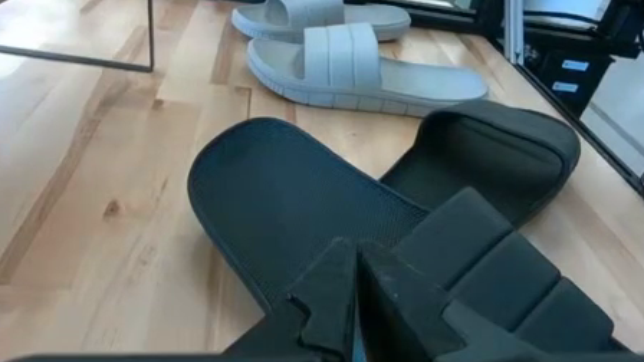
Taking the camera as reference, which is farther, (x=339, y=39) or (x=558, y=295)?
(x=339, y=39)

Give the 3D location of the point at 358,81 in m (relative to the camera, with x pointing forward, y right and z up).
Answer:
(0.453, 0.035, 0.097)

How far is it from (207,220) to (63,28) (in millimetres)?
384

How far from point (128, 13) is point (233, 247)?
17.52 inches

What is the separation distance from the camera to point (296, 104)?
0.464 meters

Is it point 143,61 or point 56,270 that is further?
point 143,61

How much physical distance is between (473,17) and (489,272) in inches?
24.77

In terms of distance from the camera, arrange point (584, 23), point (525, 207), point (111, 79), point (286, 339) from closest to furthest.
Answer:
1. point (286, 339)
2. point (525, 207)
3. point (111, 79)
4. point (584, 23)

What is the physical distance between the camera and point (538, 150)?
1.131 feet

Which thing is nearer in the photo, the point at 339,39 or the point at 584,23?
the point at 339,39

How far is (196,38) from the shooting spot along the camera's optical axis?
548 millimetres

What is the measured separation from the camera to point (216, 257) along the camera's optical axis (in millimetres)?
287

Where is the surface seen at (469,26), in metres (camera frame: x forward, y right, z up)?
(0.739, 0.233, 0.246)

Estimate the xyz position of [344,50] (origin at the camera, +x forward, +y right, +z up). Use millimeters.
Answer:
(457, 21, 128)

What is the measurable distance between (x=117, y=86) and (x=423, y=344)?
43.6 cm

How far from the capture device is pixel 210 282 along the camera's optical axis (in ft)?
0.891

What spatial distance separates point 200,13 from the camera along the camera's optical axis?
610mm

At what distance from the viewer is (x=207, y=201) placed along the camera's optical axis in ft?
0.870

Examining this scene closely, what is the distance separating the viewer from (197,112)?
1.377 feet

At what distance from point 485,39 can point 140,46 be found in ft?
1.691

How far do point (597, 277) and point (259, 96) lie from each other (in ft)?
1.067

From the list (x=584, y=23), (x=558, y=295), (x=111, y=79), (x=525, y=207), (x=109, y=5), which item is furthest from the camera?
(x=584, y=23)

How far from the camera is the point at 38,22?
508 millimetres
